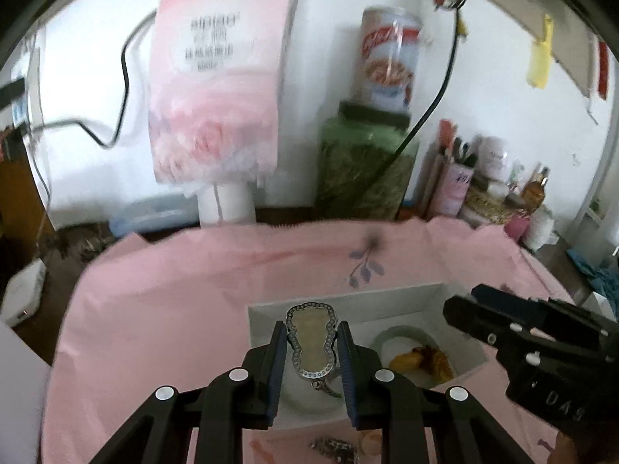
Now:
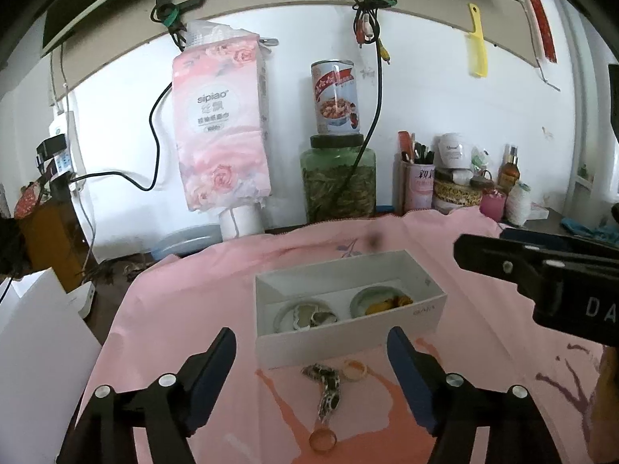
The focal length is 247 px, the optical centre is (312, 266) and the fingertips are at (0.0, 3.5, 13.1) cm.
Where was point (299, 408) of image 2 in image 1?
out of view
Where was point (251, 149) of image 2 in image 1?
[257, 104]
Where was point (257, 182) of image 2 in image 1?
[259, 152]
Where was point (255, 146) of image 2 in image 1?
[264, 100]
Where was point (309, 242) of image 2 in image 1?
[318, 246]
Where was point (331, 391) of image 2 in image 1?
out of view
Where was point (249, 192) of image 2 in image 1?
[246, 165]
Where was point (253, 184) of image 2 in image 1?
[253, 156]
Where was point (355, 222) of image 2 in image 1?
[379, 226]
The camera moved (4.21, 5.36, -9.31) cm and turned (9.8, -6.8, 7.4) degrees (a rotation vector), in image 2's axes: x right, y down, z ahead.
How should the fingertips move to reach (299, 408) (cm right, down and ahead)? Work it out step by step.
In image 1: out of view, so can't triangulate
Estimated depth ~ 18.2 cm
Right of the camera ~ -1.1 cm
Down from the camera ~ 11.9 cm
Offset = (right, down, depth) - fingertips = (-1.1, 11.9, 18.2) - (0.0, 3.5, 13.1) = (-1.1, 8.4, 5.1) cm
Between the fingers? no
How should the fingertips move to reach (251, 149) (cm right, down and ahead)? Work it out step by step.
In image 1: (257, 104)
Lens distortion: large, but it mostly cancels out here
With the camera's turn undone = (257, 104) rotated by (-9.8, 6.8, -7.4) degrees = (275, 167)
Shift in x = 275 - 251 = 24 px
Pixels from centre = 275 - 312 = -37 px
Depth = (focal length * move right - pixels from centre * move ahead) / shift = (247 * 4.21 - (-37) * (-9.31)) / 24 = (1039.87 - 344.47) / 24 = 695.4 / 24 = 29.0 cm
Right of the camera ~ -8.0 cm
Down from the camera ~ -15.3 cm
Offset = (right, down, depth) - fingertips = (-8.0, -15.3, 29.0) - (0.0, 3.5, 13.1) = (-8.0, -18.8, 15.9) cm
Between the fingers? no
